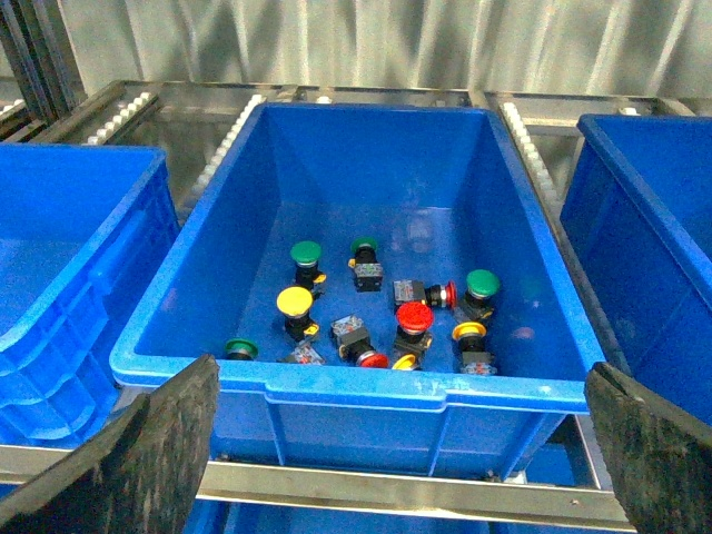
Operator: To nest the yellow cap at pixel x=295, y=300 onto the red cap at pixel x=414, y=316, which horizontal direction must the yellow cap at pixel x=295, y=300 move as the camera sees it: right or left?
Robot: right
Operator: Shifting my gaze from the red cap at pixel x=414, y=316 to the yellow cap at pixel x=295, y=300 in this shot, do my eyes move right or left?
Robot: left
